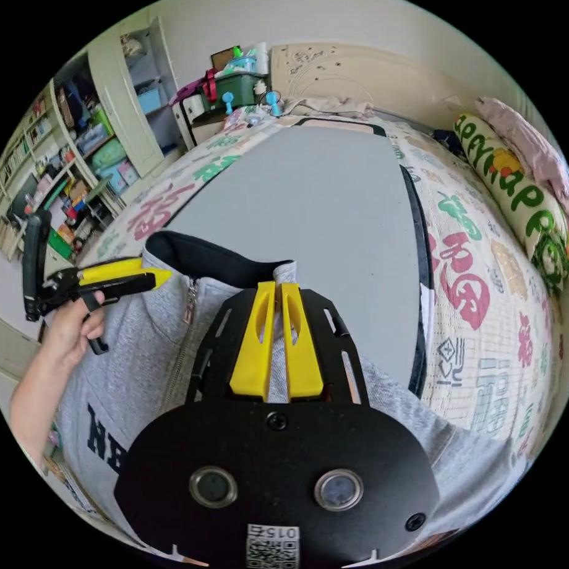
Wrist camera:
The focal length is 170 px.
sensor-to-spot at pixel <300, 247> distance:
9.9 inches
farther target (the spot at pixel <192, 216>, the spot at pixel <200, 186>):
the spot at pixel <200, 186>
the spot at pixel <404, 172> vs the spot at pixel <427, 333> nearer:
the spot at pixel <427, 333>
the spot at pixel <182, 313> distance from viewpoint:
7.2 inches
viewer distance to the spot at pixel <331, 208>:
11.3 inches
est. distance the spot at pixel <331, 208> to the spot at pixel <192, 216>:
11.1 inches
